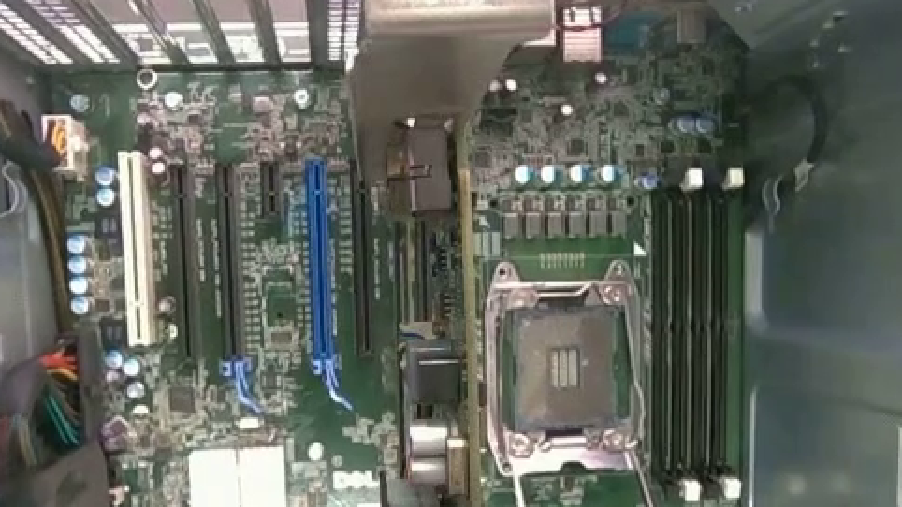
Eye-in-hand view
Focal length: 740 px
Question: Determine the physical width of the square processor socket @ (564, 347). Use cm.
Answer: 5.0 centimetres

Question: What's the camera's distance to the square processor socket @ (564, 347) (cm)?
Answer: 35.4 centimetres

